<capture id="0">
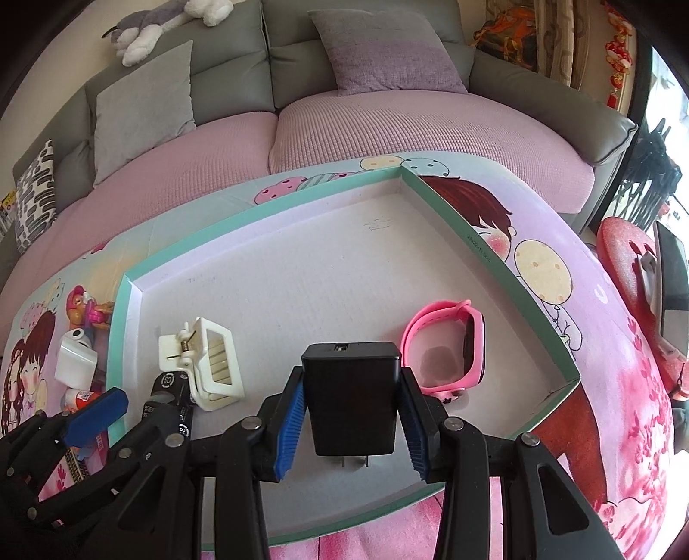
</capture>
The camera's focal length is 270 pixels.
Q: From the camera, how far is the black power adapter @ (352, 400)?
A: 10.4cm
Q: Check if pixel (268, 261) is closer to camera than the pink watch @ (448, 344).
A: no
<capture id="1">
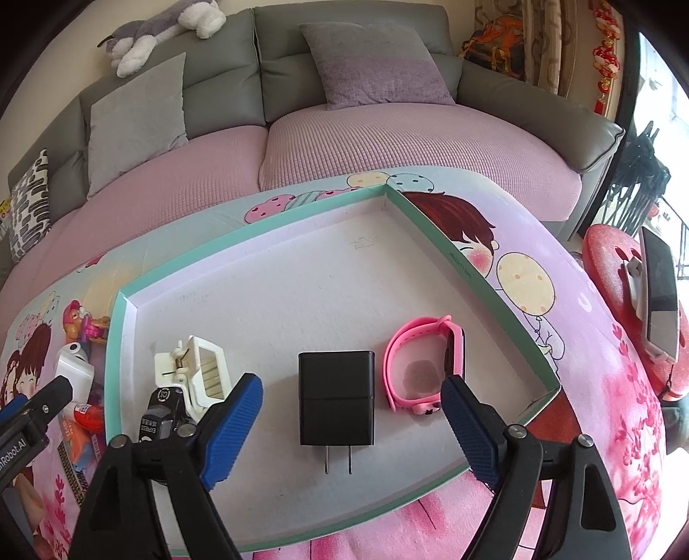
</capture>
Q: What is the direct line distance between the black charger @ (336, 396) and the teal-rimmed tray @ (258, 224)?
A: 16.3cm
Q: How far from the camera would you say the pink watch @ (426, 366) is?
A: 16.2cm
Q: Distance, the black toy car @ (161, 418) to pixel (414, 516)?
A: 16.2cm
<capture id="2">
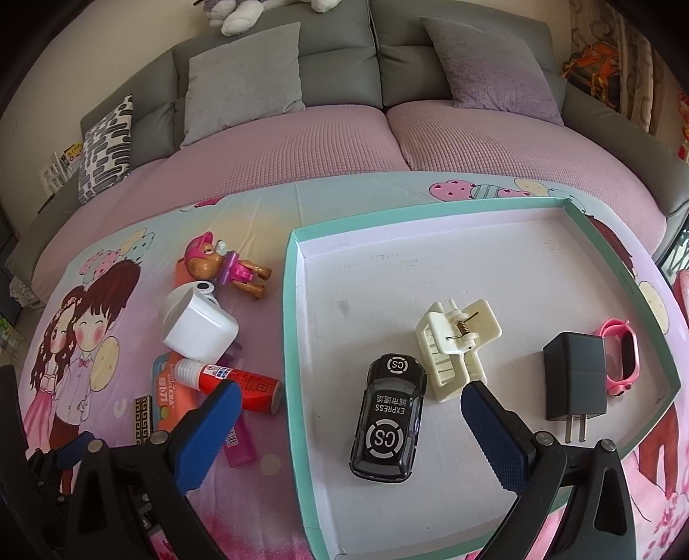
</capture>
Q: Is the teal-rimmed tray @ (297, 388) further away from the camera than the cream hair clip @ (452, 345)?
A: yes
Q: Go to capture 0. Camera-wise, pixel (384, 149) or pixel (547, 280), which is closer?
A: pixel (547, 280)
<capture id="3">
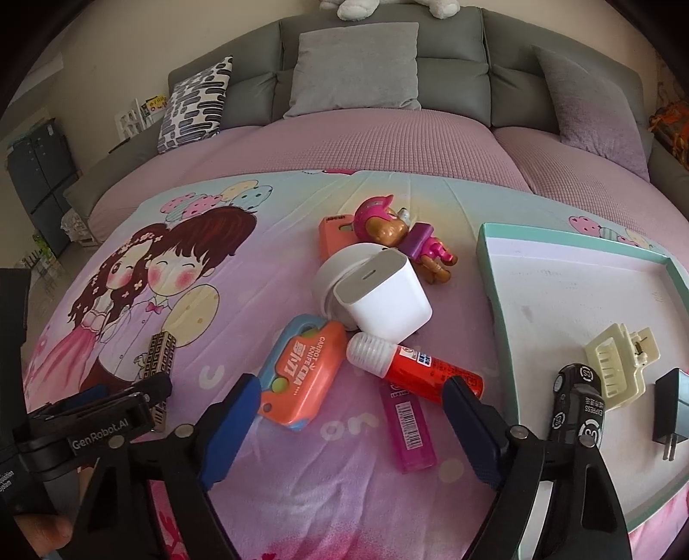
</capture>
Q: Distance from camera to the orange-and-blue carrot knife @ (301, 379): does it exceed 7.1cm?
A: yes
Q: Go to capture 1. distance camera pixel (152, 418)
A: 12.2cm
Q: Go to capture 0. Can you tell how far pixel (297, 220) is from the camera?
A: 22.7cm
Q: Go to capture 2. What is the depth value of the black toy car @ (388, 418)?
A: 11.6cm
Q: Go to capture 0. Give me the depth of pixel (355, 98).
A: 49.1cm
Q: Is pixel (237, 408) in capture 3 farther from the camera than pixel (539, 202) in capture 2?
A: no
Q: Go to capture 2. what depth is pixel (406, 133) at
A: 47.3cm
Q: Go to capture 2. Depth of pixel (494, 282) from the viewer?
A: 18.3cm
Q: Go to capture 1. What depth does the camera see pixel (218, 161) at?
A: 42.7cm
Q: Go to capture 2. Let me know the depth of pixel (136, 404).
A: 15.1cm
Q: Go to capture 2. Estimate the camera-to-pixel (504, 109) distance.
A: 49.8cm
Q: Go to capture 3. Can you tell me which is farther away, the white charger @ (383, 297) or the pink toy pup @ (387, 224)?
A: the pink toy pup
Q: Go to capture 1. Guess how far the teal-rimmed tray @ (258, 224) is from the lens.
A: 21.6cm
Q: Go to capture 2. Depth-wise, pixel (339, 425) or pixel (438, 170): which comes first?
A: pixel (339, 425)
